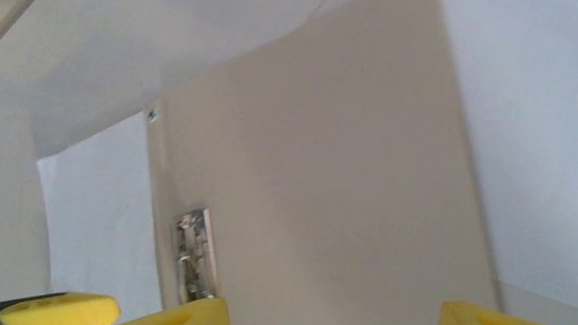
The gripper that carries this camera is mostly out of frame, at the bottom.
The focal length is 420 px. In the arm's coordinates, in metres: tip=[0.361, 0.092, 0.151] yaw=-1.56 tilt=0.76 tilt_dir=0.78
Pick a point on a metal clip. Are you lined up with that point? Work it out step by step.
Metal clip: at (197, 275)
Going straight down, the gripper lands at: (484, 250)
Error right in the picture ≈ -0.217 m
Error up in the picture ≈ -0.038 m
Picture right, in the arm's axes = (cos(yaw), sin(yaw)) = (cos(-1.56), sin(-1.56)) = (0.011, -1.000)
Picture up, in the arm's axes = (-sin(yaw), cos(yaw)) = (1.000, 0.011)
Move = error right × picture right + error up × picture up = -0.217 × (0.011, -1.000) + (-0.038) × (1.000, 0.011) = (-0.040, 0.217) m
New position = tip + move = (0.361, 0.092) + (-0.040, 0.217) = (0.321, 0.309) m
Length of the move = √((-0.040)² + 0.217²) = 0.221 m
Lined up (within 0.02 m)? 0.221 ≥ 0.02, so no
